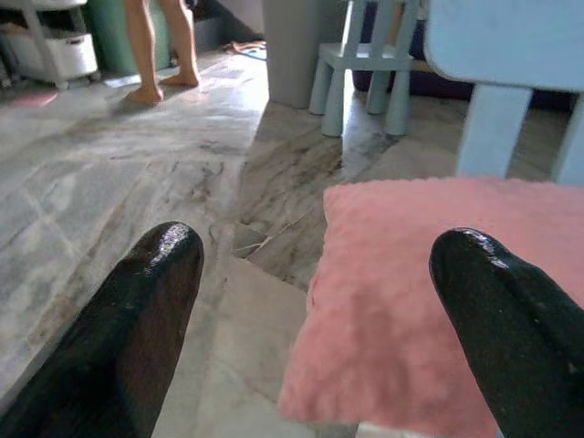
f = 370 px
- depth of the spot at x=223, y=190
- 101 centimeters
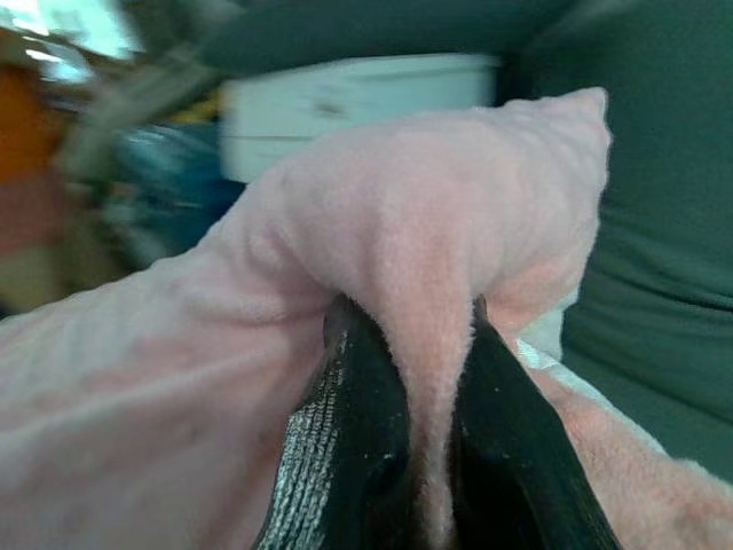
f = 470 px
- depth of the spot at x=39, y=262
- 87 centimeters
